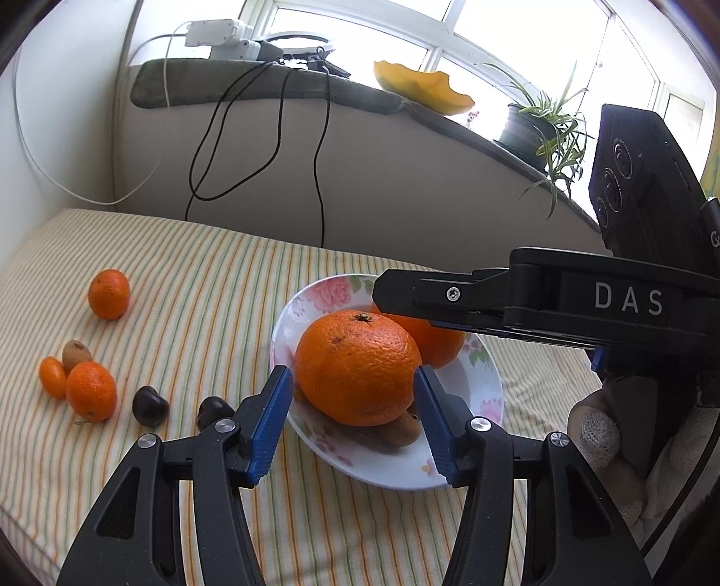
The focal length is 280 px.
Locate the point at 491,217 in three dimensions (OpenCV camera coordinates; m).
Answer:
(0.248, -0.143, 0.473)

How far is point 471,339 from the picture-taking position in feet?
0.750

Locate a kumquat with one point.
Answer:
(53,377)

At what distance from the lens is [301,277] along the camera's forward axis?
26.2cm

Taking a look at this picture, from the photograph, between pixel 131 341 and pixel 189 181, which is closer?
pixel 131 341

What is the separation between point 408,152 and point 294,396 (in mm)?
375

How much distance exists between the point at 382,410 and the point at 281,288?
151 millimetres

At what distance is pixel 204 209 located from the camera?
1.259ft

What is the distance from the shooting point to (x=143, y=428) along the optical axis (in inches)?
4.49

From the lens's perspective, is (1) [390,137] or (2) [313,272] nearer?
(2) [313,272]

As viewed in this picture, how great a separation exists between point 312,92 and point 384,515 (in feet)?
1.457

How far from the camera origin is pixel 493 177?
0.418m

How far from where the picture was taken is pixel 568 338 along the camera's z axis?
51 millimetres

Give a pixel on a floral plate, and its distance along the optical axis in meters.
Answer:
(477, 397), 0.192 meters

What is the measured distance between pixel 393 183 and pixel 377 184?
2.5 centimetres

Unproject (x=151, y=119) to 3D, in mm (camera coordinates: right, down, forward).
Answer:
(-312, -265, 270)

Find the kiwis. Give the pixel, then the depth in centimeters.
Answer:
(405, 431), 15.0 centimeters

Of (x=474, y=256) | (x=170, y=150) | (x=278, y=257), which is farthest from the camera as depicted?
(x=474, y=256)

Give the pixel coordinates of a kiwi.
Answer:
(76, 354)

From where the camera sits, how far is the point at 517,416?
0.214m

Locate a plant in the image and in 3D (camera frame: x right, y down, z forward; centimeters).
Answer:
(541, 124), at (32.4, -30.0, 35.1)

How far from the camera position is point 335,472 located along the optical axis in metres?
0.141
